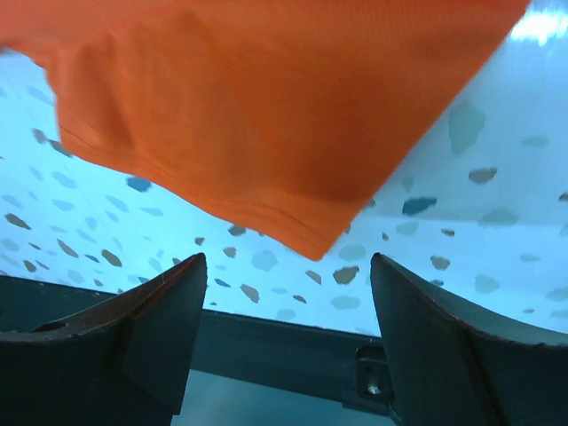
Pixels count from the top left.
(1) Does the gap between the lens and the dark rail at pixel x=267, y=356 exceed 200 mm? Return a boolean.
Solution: true
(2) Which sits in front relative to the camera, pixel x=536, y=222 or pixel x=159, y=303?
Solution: pixel x=159, y=303
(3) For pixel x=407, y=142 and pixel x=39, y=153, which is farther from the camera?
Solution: pixel x=39, y=153
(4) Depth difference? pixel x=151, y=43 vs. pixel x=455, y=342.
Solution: roughly 61 mm
